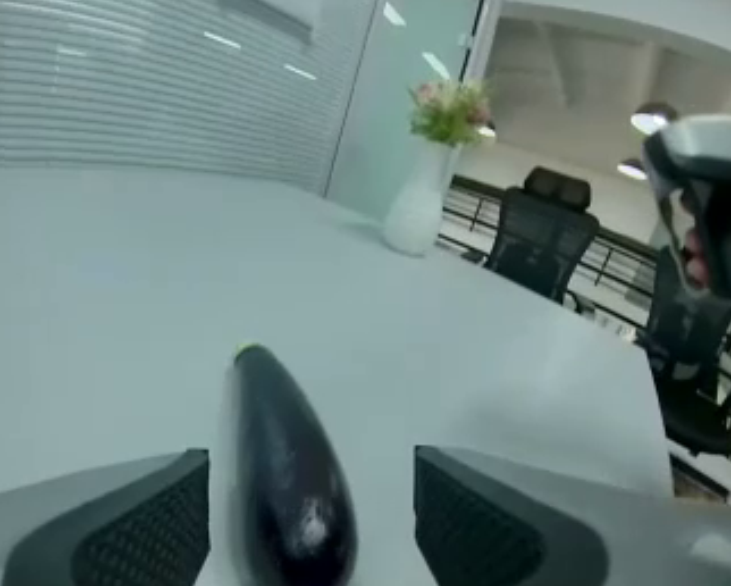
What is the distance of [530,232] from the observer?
172.2 cm

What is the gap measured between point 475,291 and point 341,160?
37.25 inches

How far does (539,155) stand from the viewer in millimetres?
5365

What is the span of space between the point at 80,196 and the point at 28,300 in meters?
0.342

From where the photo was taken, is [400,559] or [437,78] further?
[437,78]

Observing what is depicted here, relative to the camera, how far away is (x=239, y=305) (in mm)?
285

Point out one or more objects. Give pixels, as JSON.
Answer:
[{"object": "eggplant", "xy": [287, 480]}]

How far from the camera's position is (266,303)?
0.305 metres

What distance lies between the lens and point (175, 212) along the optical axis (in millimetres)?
471

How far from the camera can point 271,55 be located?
860mm

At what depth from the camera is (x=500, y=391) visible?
28.6 cm

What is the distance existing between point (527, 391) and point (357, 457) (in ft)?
0.639

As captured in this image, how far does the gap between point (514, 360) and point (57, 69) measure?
959 millimetres

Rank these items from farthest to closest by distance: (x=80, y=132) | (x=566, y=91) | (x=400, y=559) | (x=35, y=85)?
(x=566, y=91) > (x=80, y=132) > (x=35, y=85) > (x=400, y=559)

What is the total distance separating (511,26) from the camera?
3.851 m

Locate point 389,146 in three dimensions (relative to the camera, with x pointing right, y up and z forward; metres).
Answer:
(0.118, 0.675, 1.510)

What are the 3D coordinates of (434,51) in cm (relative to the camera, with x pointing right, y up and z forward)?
(37.1, 120.6, 150.2)

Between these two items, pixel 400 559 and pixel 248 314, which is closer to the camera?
pixel 400 559
